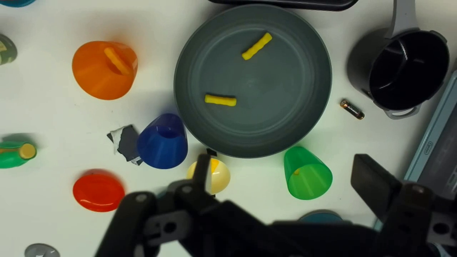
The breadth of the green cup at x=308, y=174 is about 9.4 centimetres.
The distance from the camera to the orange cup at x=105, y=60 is 41.0 centimetres.
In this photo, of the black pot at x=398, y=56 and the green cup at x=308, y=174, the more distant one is the green cup.
